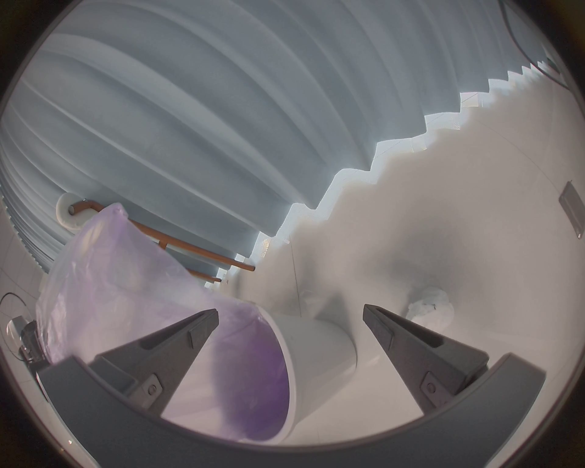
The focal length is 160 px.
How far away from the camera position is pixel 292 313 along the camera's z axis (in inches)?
17.43

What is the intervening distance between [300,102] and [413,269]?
45.3 cm

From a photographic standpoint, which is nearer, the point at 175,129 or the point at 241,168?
the point at 175,129

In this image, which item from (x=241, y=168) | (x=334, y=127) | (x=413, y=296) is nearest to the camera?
(x=413, y=296)

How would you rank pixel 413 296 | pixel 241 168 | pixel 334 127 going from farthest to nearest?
pixel 241 168 > pixel 334 127 > pixel 413 296

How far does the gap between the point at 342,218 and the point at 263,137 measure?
30.6 centimetres

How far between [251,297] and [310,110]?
66.5 centimetres

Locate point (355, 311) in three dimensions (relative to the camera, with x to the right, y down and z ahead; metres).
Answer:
(0.143, 0.172, 0.320)

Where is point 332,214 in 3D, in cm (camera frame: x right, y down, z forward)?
(12.8, -6.5, 48.3)

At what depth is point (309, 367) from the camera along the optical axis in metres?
0.161

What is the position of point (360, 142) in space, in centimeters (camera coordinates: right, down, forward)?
(19.0, -25.5, 37.6)

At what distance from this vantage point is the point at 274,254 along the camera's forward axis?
61.6 cm

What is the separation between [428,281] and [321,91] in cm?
44.0

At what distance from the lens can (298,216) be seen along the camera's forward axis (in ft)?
1.984

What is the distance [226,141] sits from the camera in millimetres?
347

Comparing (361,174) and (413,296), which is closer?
(413,296)

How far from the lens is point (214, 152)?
0.396 metres

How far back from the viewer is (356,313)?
1.036 ft

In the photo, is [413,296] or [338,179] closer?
[413,296]

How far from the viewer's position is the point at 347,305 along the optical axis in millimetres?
338

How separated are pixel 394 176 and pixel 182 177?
0.584 meters

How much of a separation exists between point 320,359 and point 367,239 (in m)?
0.285

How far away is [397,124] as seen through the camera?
0.339m
